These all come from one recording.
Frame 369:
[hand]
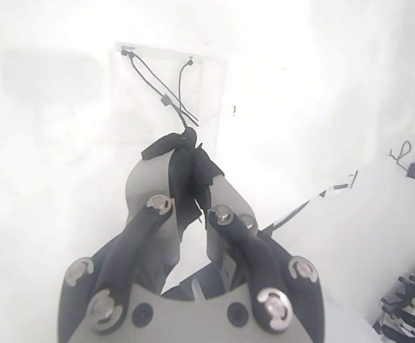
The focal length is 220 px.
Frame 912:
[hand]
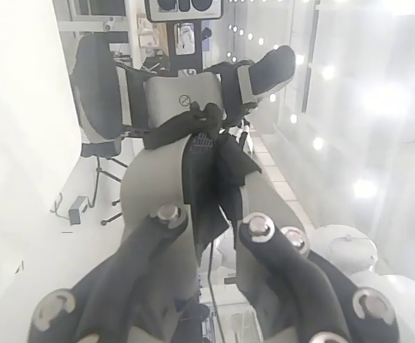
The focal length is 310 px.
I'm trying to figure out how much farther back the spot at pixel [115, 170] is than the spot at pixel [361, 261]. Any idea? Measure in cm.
314.7
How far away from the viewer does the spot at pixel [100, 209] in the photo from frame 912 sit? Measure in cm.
325.9
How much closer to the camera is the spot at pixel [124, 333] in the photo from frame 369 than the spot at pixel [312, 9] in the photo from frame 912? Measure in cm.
600.3
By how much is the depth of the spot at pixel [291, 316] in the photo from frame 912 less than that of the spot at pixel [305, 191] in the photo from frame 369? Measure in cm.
30.9
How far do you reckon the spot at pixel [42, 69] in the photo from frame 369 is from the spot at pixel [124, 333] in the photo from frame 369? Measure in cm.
19.7
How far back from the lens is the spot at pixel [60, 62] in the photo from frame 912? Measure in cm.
66.9
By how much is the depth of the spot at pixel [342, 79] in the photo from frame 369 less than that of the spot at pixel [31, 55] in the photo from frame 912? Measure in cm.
22.6
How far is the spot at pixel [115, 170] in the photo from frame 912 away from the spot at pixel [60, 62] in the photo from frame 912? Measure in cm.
314.1
